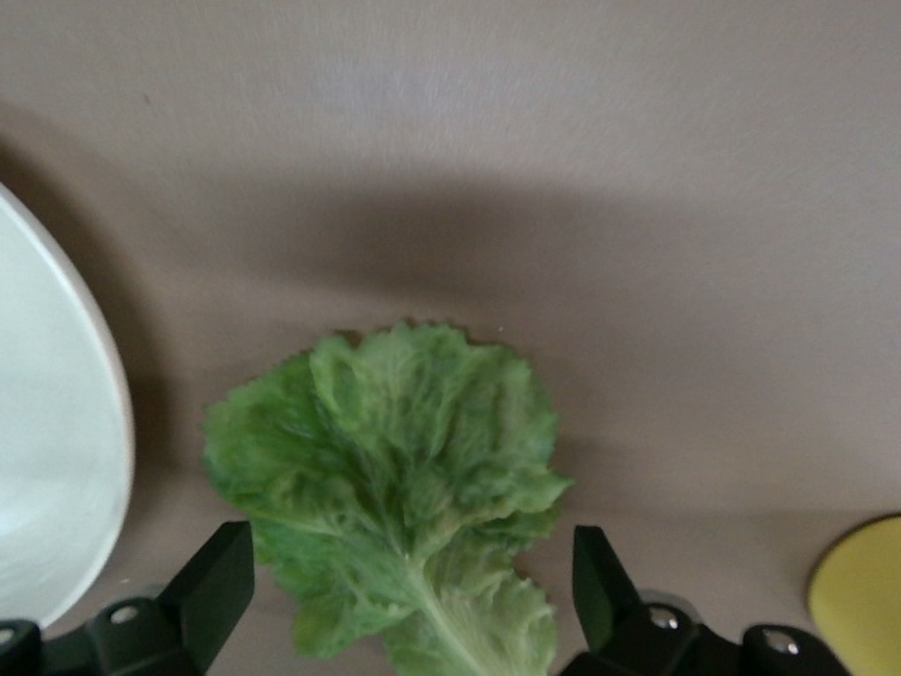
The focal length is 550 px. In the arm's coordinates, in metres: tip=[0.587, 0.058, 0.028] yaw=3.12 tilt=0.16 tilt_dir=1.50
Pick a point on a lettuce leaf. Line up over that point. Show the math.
Lettuce leaf: pixel (396, 486)
Going straight down, the gripper lands at: (420, 514)
Error right in the picture: about -0.008 m
Error up in the picture: about 0.008 m
Picture right, in the arm's axes = (cos(yaw), sin(yaw)) = (cos(3.12), sin(3.12)) = (-1.000, 0.022)
Picture up, in the arm's axes = (-sin(yaw), cos(yaw)) = (-0.022, -1.000)
Move = error right * picture right + error up * picture up = -0.008 * (-1.000, 0.022) + 0.008 * (-0.022, -1.000) = (0.008, -0.008) m
Target = tip + move = (0.587, 0.058) + (0.008, -0.008) = (0.595, 0.050) m
Length of the move = sqrt(0.008^2 + (-0.008)^2) = 0.011 m
Lined up already (within 0.02 m)? 0.011 < 0.02, so yes
